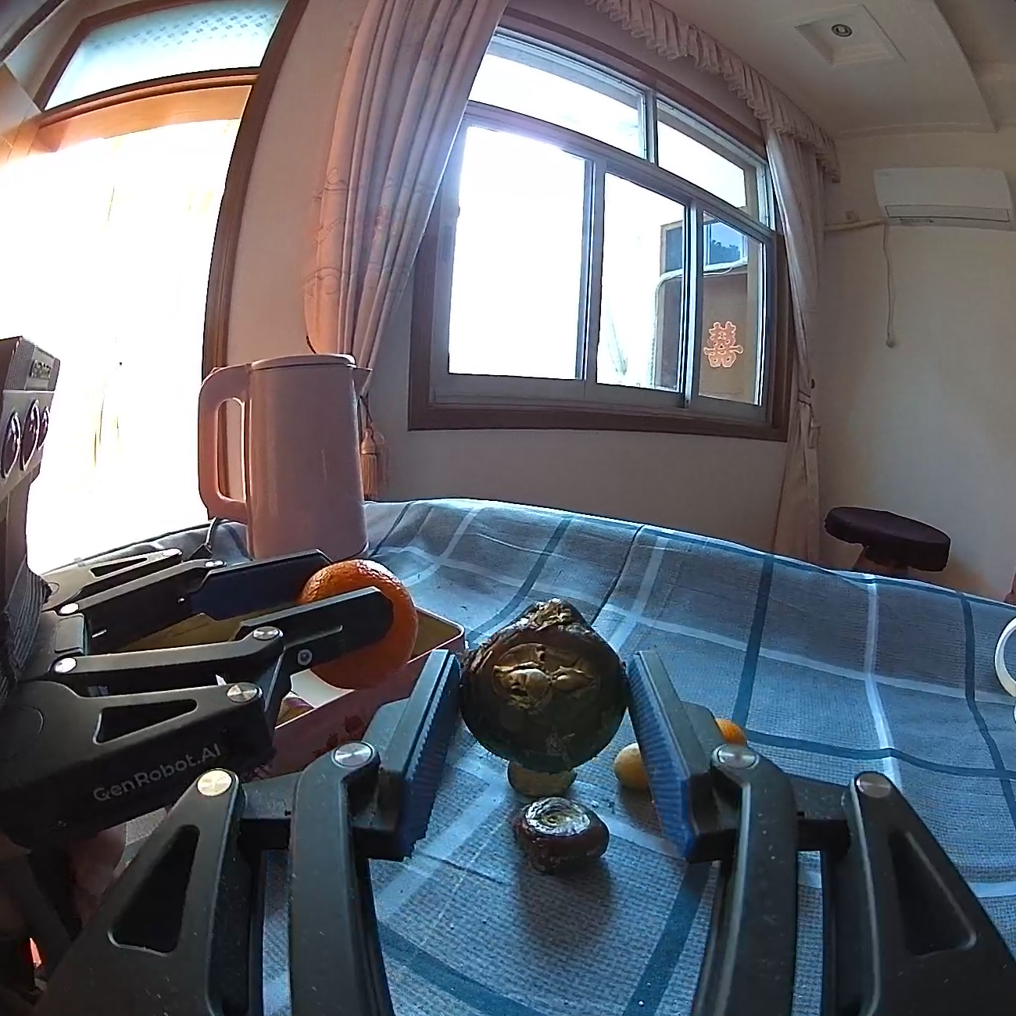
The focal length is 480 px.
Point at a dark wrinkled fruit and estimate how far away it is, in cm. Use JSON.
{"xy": [545, 696], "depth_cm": 10.6}
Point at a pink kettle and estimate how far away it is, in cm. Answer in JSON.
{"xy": [302, 456], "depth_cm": 43.8}
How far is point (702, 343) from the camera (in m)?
1.79
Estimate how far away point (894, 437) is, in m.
1.87
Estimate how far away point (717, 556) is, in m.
0.42
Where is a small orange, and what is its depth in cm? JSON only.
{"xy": [363, 668], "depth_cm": 15.6}
